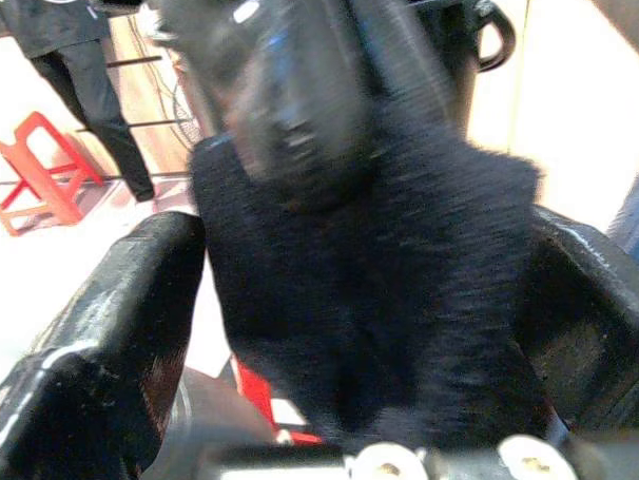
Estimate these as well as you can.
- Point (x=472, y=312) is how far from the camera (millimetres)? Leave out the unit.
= 74
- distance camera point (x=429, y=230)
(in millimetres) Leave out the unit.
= 73
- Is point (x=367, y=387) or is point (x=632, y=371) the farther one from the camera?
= point (x=367, y=387)
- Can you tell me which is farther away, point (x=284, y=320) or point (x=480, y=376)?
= point (x=284, y=320)
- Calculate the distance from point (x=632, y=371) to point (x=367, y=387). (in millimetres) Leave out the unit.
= 51
